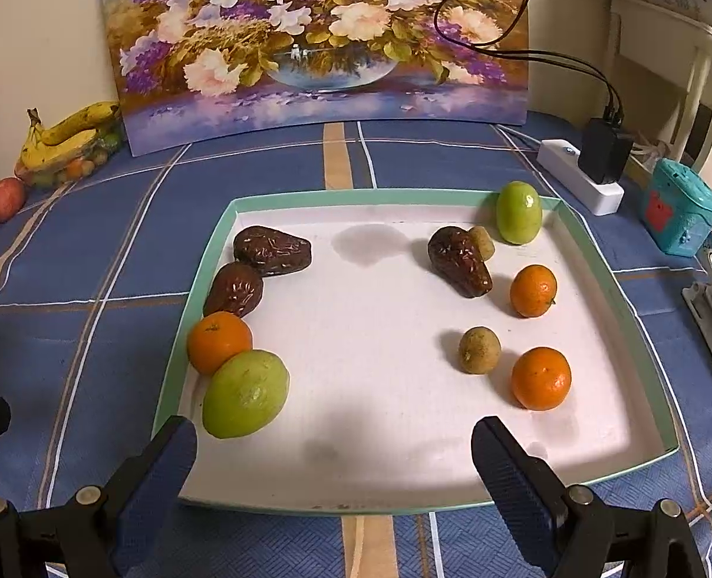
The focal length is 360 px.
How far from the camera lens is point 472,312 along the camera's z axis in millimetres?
234

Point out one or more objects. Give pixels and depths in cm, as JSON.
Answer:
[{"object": "smaller green fruit", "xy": [519, 211], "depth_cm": 25.4}, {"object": "tray", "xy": [392, 347], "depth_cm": 21.6}, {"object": "small tan fruit", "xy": [484, 241], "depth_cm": 25.5}, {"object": "flower painting", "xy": [322, 22], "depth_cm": 37.0}, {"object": "small brownish fruit", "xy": [479, 350], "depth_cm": 18.9}, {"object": "large green fruit", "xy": [246, 394], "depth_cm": 16.4}]

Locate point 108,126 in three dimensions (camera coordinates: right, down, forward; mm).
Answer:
(-383, -269, 433)

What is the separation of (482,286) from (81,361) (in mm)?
296

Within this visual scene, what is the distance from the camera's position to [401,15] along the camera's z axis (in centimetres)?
36.9

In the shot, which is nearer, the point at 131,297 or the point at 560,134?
the point at 131,297

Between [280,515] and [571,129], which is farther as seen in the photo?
[571,129]

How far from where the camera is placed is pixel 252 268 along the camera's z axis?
0.754 ft

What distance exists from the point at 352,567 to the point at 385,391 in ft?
0.321

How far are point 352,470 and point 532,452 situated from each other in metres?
0.101

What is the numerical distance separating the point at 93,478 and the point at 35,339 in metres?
0.161

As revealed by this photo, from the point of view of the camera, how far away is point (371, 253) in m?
0.273

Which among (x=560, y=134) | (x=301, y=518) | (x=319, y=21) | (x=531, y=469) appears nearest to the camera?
(x=531, y=469)

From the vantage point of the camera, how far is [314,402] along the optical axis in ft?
0.633

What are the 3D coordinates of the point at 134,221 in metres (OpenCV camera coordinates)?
(-0.230, -0.076, 0.322)

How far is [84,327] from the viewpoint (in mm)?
233

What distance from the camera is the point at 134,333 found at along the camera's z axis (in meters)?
0.229

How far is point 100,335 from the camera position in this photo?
22.7 cm
